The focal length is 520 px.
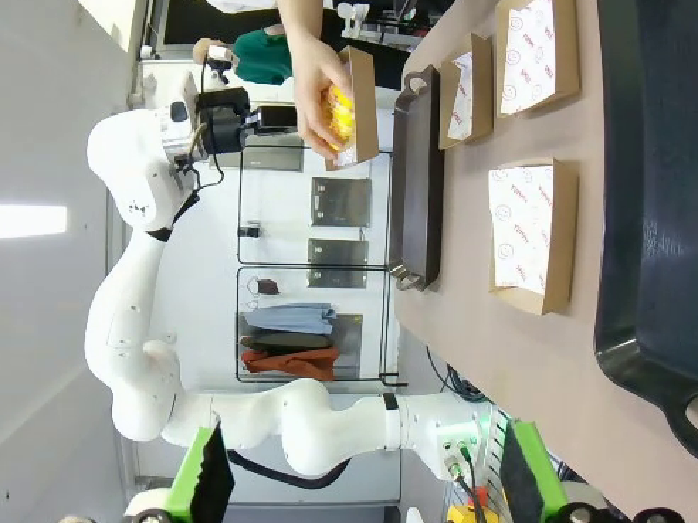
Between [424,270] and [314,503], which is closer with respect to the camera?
[424,270]

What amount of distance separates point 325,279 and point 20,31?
2.98m

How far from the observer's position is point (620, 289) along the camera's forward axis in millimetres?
342

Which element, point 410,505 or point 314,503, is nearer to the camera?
point 410,505

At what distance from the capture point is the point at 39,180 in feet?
8.67

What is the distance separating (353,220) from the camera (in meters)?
4.30

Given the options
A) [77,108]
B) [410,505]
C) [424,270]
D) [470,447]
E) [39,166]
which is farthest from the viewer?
[410,505]

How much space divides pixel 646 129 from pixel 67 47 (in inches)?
135.23

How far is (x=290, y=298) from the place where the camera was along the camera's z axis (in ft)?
14.04

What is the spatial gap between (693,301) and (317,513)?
4.72 metres

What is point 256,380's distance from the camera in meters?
4.14

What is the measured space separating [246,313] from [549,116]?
393.9cm

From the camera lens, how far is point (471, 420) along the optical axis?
95.0cm

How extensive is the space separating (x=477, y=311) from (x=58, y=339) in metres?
3.07

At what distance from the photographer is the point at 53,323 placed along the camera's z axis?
286.3 centimetres

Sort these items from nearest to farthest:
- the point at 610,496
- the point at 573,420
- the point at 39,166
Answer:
the point at 610,496
the point at 573,420
the point at 39,166

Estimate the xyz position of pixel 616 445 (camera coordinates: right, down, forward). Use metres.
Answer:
(0.210, 0.143, 0.349)

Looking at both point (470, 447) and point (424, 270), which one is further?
point (470, 447)

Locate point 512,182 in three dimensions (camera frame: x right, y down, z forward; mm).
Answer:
(171, -85, 519)

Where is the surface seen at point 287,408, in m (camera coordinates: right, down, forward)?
(-0.117, 0.277, 0.937)

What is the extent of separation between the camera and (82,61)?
303.8cm

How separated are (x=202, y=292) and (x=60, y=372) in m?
1.50

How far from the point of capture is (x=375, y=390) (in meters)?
4.23
